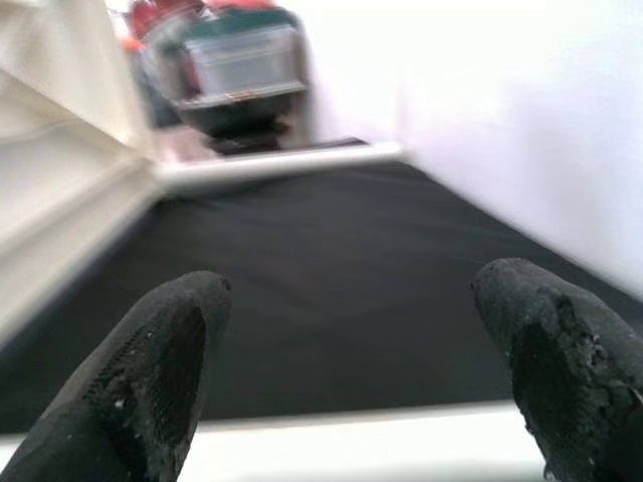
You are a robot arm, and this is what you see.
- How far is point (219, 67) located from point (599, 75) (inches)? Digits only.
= 34.3
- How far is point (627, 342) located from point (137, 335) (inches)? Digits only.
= 3.0
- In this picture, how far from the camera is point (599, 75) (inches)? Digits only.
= 13.4
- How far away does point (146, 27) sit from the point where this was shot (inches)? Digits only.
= 42.4
